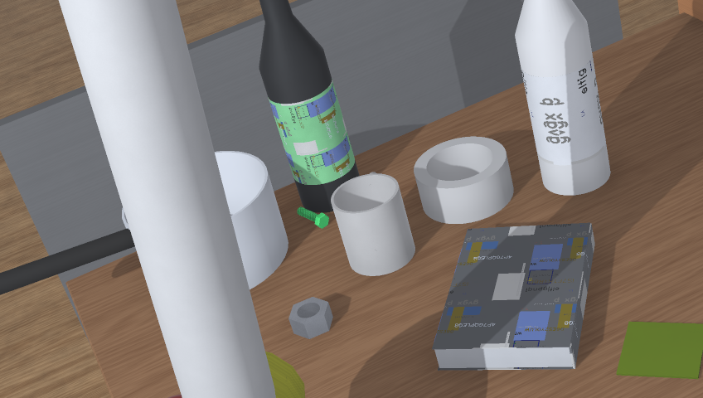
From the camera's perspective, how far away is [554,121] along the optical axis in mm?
1305

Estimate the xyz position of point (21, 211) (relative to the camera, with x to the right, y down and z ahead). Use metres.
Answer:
(-0.962, 0.037, 3.568)

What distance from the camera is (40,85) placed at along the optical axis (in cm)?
431.2

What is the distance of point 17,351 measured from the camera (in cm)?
297.5

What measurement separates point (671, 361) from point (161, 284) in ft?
1.603

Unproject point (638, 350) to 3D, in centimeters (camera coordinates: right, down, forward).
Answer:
(26.2, 13.8, 111.8)

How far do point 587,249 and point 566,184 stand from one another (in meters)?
0.142

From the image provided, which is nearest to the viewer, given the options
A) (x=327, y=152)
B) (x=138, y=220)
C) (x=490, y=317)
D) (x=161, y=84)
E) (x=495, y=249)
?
(x=161, y=84)

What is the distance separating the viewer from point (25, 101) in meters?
4.229

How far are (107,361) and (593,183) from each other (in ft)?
1.838

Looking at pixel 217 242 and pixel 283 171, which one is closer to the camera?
pixel 217 242

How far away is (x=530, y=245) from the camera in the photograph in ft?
4.097

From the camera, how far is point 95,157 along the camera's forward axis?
1.626 meters

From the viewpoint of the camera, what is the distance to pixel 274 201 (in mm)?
1375

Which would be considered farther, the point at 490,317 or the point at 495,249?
the point at 495,249

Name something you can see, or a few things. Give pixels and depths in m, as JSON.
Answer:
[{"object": "nut", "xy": [311, 317], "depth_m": 1.248}]

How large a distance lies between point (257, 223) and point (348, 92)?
1.471 ft

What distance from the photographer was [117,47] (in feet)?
2.474
